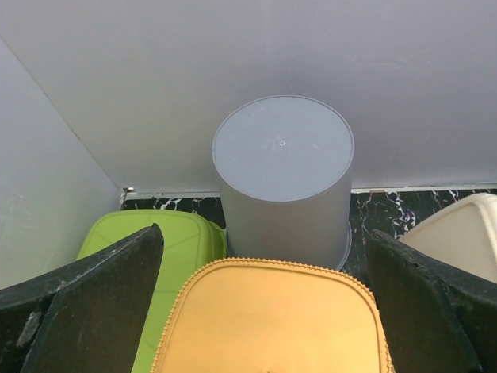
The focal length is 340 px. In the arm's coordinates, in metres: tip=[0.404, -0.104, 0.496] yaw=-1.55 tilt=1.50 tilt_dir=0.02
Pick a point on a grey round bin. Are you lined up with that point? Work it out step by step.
Grey round bin: pixel (284, 138)
Going straight down, the gripper lands at: (278, 336)
Error right in the picture ≈ 0.011 m
Error up in the picture ≈ 0.262 m
Picture right, in the arm's axes = (cos(yaw), sin(yaw)) = (cos(-1.55), sin(-1.55)) = (0.021, -1.000)
Picture up, in the arm's axes = (-sin(yaw), cos(yaw)) = (1.000, 0.021)
Move = error right · picture right + error up · picture up = 0.011 · (0.021, -1.000) + 0.262 · (1.000, 0.021) = (0.262, -0.005) m
Target = tip + move = (0.404, -0.104) + (0.262, -0.005) = (0.666, -0.109) m
Length of the move = √(0.262² + (-0.005)²) = 0.262 m
Lined up (within 0.02 m)? 0.262 ≥ 0.02, so no
